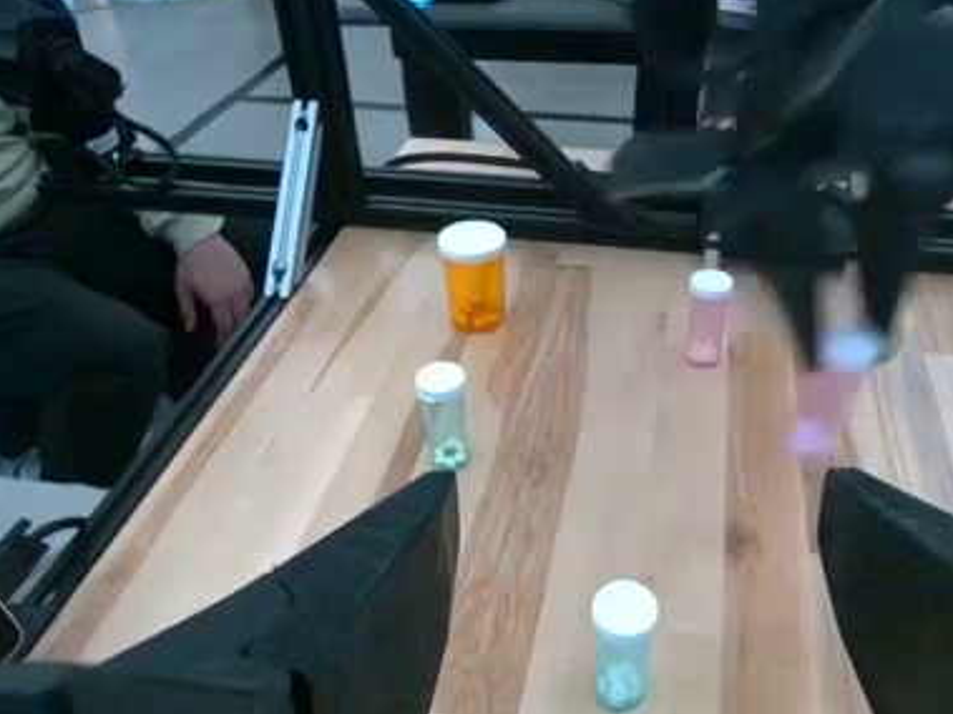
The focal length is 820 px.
Query: In this wrist-cam shot, is the small pink bottle near (710, 282) right of the fingers?
Result: yes
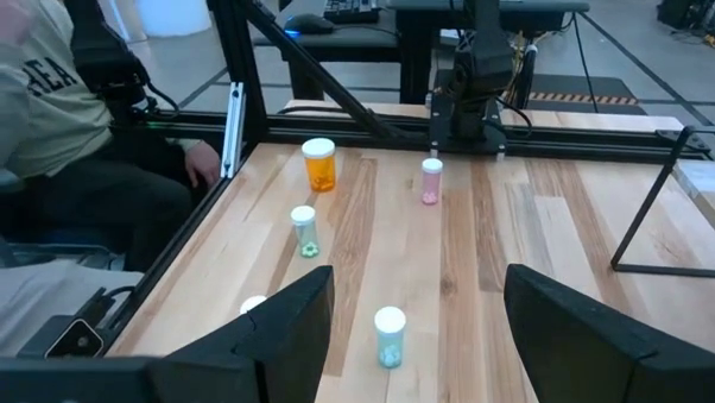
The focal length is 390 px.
Query: In this wrist-cam shot, is the small pink bottle right of the fingers?
Result: yes
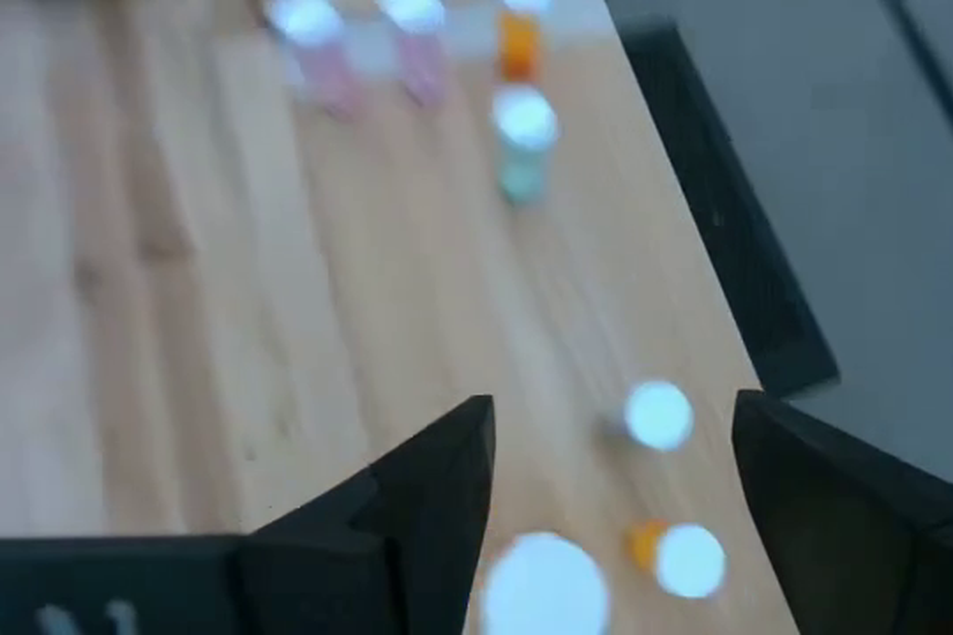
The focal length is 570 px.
Query: In this wrist-cam shot, is the white cap near (544, 590) right of the fingers?
Result: no
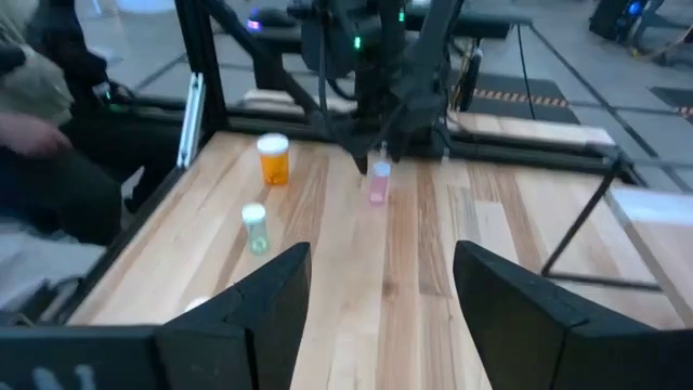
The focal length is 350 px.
Query: In this wrist-cam shot, is the small bluish-green bottle near (253, 212) right of the fingers?
Result: no
